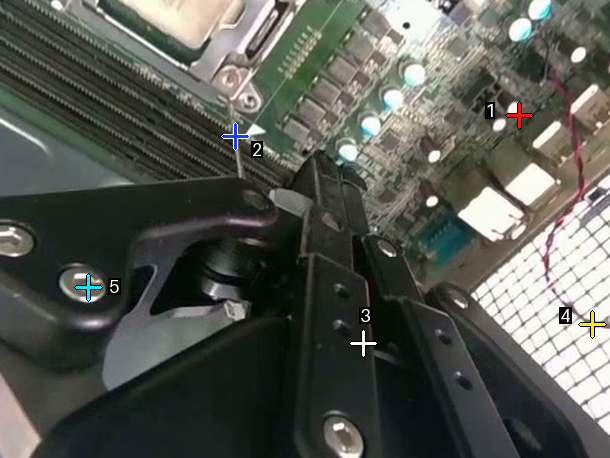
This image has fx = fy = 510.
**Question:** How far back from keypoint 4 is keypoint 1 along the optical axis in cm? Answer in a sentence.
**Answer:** How much farther keypoint 1 is than keypoint 4 from the camera: 4.9 centimeters.

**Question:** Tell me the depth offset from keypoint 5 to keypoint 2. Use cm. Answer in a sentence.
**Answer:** Keypoint 2 is farther from the camera than keypoint 5 by 14.6 centimeters.

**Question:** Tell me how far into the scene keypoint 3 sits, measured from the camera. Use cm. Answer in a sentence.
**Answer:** The distance from the camera to keypoint 3 is 8.1 centimeters.

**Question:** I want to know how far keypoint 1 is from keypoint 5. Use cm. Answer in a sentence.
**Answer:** The 3D distance between keypoint 1 and keypoint 5 comes to 19.2 centimeters.

